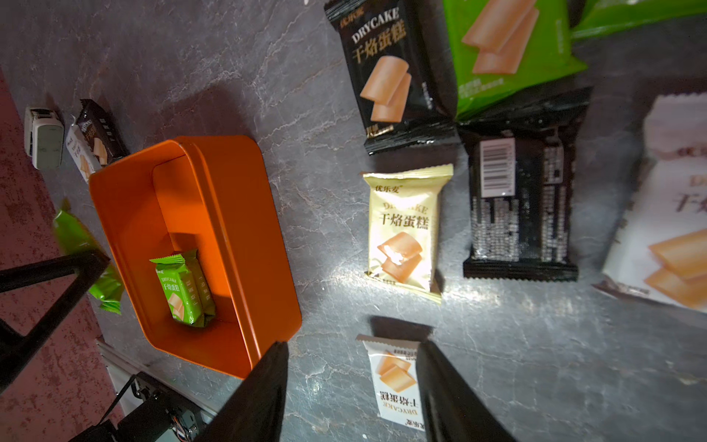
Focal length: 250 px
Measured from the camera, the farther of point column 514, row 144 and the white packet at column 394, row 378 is the white packet at column 394, row 378.
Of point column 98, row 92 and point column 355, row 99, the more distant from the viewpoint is point column 98, row 92.
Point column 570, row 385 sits 14.8 centimeters from the camera.
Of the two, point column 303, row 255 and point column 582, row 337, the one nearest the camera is point column 582, row 337.
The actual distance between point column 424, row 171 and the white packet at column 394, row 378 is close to 14.8 centimeters.
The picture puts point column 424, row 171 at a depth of 14.0 centimeters.
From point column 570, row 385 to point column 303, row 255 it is 19.8 centimeters.
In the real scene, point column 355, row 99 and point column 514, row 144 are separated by 8.7 centimeters, point to point.
